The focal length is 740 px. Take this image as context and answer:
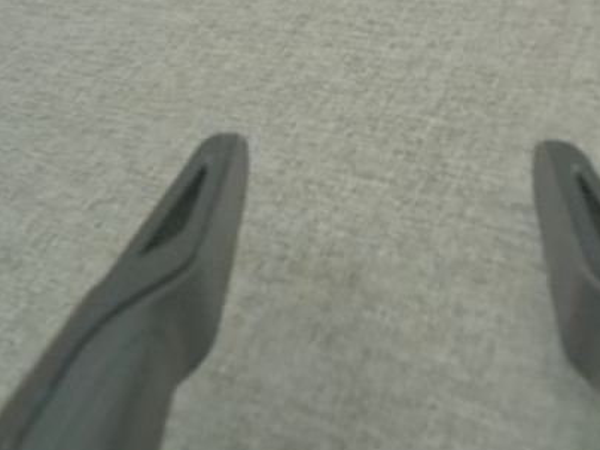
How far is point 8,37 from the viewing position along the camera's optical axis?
204 mm

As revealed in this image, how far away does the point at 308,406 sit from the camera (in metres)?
0.106

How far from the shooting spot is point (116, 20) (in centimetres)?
19.4

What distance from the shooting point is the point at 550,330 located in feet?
0.328

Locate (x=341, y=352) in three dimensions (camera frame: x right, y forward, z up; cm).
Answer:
(0.6, 10.9, -1.8)

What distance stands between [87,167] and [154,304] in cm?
8.1

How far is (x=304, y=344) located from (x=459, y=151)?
4.3cm

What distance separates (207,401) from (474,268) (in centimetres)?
4.3

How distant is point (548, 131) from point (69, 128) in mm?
104

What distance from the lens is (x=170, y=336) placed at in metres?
0.084

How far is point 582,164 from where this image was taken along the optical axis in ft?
0.307

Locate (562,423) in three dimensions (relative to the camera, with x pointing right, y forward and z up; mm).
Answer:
(33, 92, -25)

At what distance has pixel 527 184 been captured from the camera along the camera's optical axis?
0.116 m

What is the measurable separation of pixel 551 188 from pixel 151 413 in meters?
0.055

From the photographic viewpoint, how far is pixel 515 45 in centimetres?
13.9

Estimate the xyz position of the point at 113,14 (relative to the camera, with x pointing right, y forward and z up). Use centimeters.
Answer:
(-5.0, 19.7, 5.7)

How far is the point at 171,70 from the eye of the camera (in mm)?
170

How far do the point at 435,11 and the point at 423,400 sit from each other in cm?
8.9
